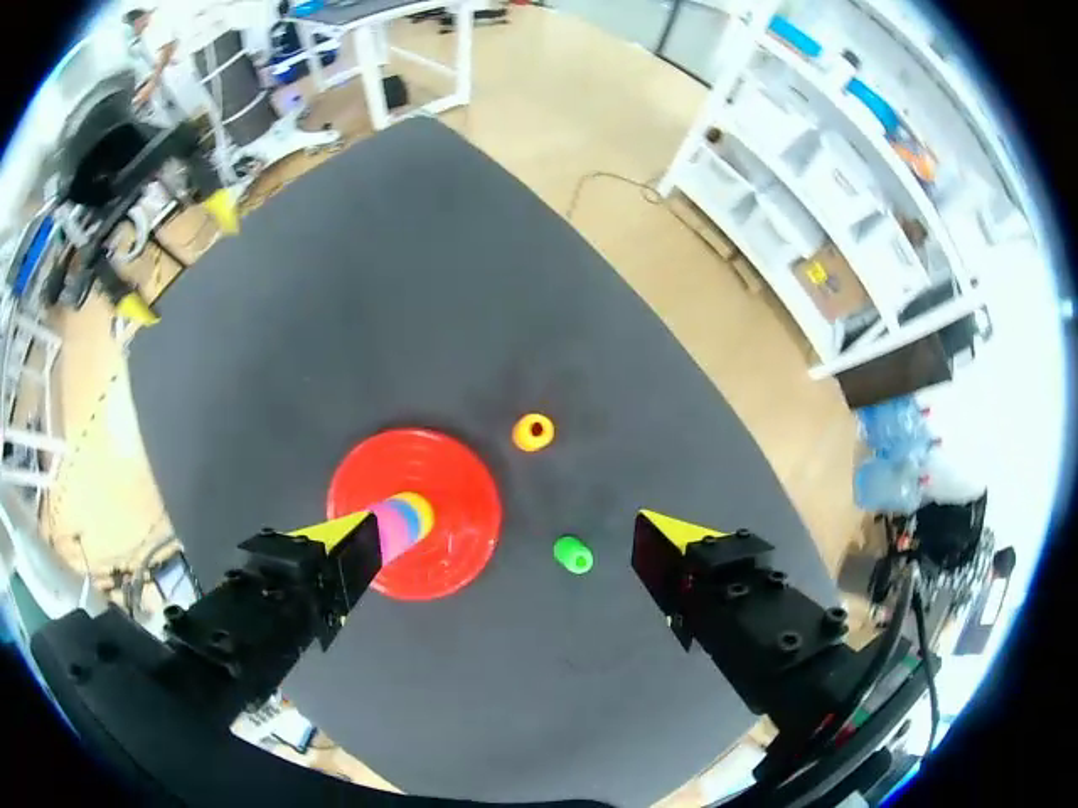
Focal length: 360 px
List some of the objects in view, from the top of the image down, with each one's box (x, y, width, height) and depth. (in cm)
1. white storage bin: [689, 145, 64, 62]; 106.5 cm
2. white shelf: [677, 167, 160, 195]; 110.4 cm
3. white storage bin: [758, 185, 69, 73]; 94.6 cm
4. white storage bin: [731, 204, 71, 79]; 105.3 cm
5. orange ring: [512, 412, 42, 41]; 31.9 cm
6. red plate: [327, 428, 175, 173]; 31.6 cm
7. green cylinder: [554, 534, 39, 40]; 29.6 cm

